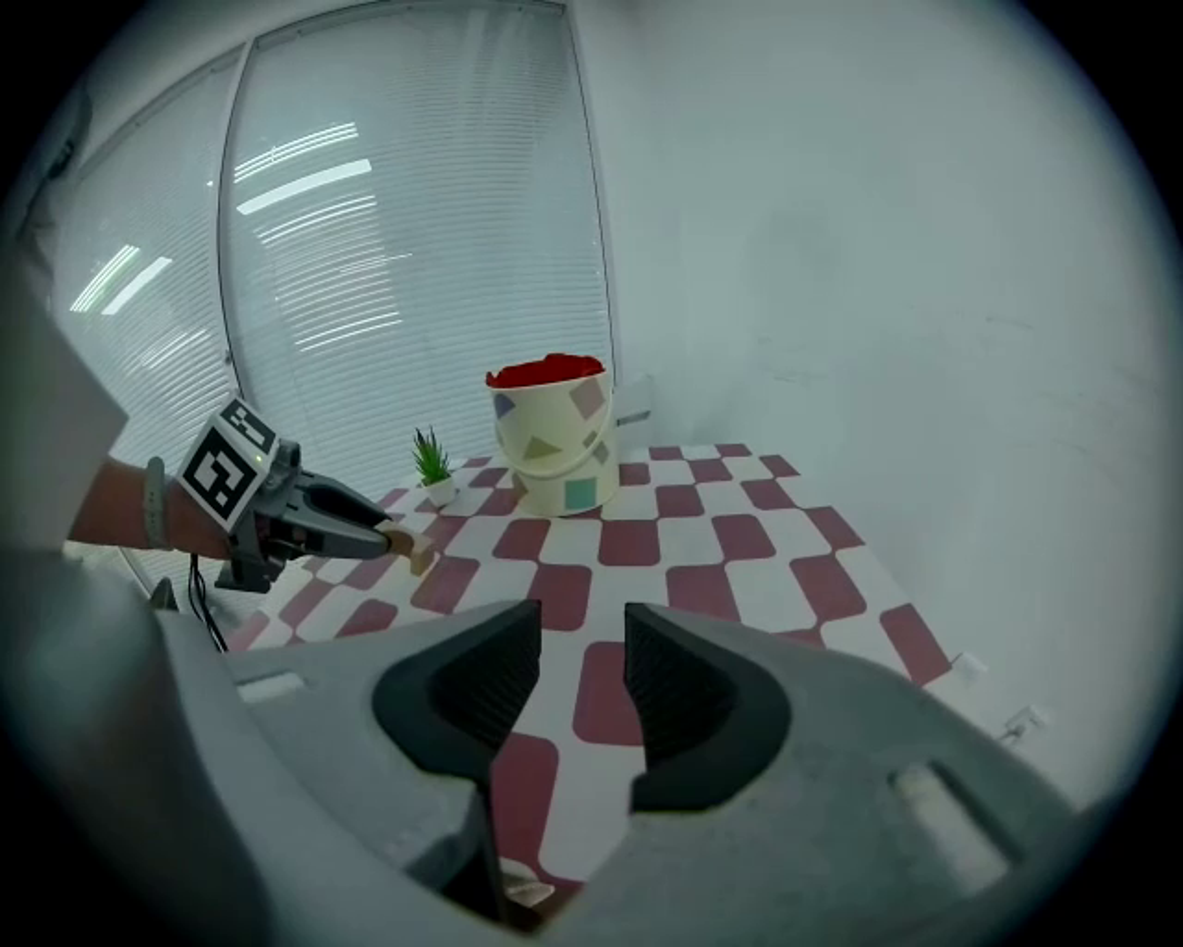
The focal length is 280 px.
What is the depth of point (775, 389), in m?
0.681
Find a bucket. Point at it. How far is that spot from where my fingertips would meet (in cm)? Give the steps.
Where the fingertips would meet: at (571, 601), depth ≈ 10.7 cm
Bucket: at (555, 437), depth ≈ 34.8 cm
Ahead = object depth - fingertip depth = 34.8 - 10.7 = 24.1 cm
Right of the fingertips ≈ -3.5 cm
Down from the fingertips ≈ -9.4 cm
Total distance = √(ahead² + right² + down²) = √(24.1² + (-3.5)² + (-9.4)²) = 26.1 cm
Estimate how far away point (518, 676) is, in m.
0.080
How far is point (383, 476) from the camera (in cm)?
69.8
